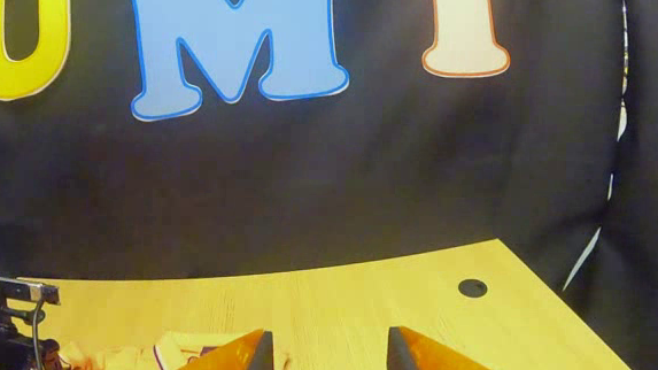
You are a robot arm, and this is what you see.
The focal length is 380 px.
the surface at (x=519, y=157) to the surface at (x=624, y=83) dist	14.1 inches
the surface at (x=69, y=318) observed depth	21.2 inches
farther from viewpoint the surface at (x=519, y=157) vs the surface at (x=450, y=41)	the surface at (x=519, y=157)
